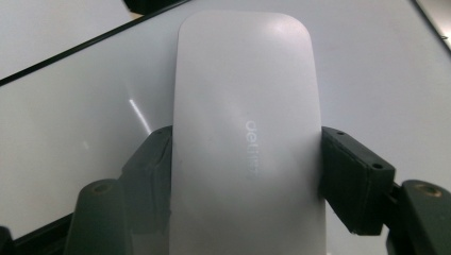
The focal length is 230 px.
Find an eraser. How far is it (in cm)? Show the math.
Pixel: (245, 132)
Edge pixels: (173, 132), (320, 132)
Size in pixels = 320 - 173 = 147 px
Actual size ≈ 5.7 cm
Distance from the camera = focal length × actual size / size in pixels = 230 × 5.7 / 147 = 8.9 cm
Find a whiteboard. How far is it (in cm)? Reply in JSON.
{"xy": [79, 106], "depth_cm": 11.3}
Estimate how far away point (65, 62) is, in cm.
11.5
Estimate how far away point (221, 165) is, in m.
0.09
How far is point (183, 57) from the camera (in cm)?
9.4
